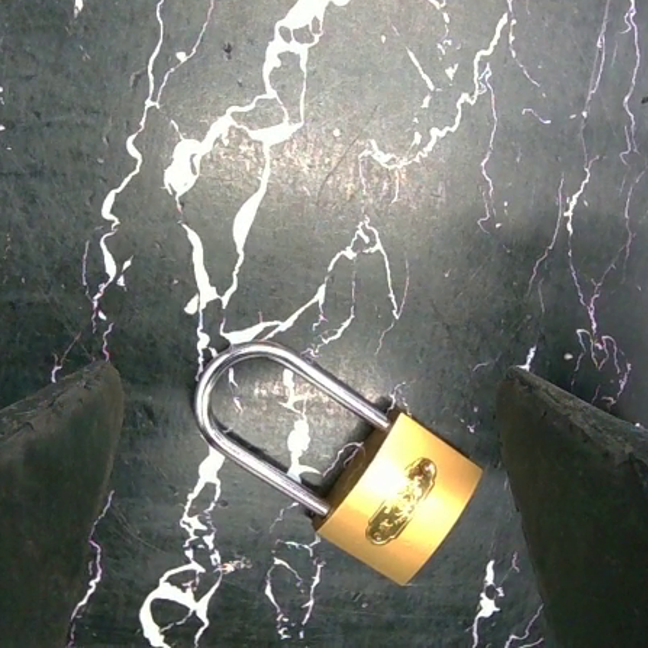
Query: Is the padlock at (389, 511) located at the right of the gripper, in this picture?
A) No
B) Yes
Result: B
Query: How far in the gripper's pointing direction does the padlock lie beyond the fingertips?
Result: 11 millimetres
